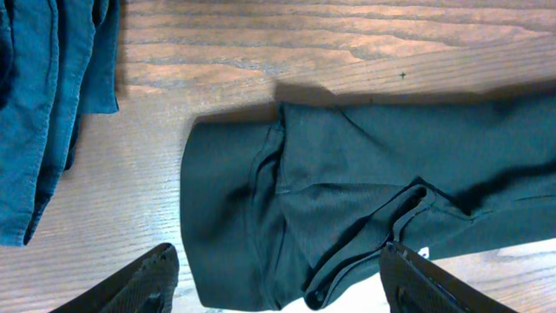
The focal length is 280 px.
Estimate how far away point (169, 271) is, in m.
0.09
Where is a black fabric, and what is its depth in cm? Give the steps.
Location: (319, 183)
Endpoints: (366, 106), (372, 274)
Apparent size = sqrt((372 - 366)**2 + (274 - 106)**2) = 168 px
Real size ~ 15.8 cm
Depth = focal length * real size / apparent size = 280 * 15.8 / 168 = 26.3 cm
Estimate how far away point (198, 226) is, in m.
0.25
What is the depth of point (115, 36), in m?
0.20
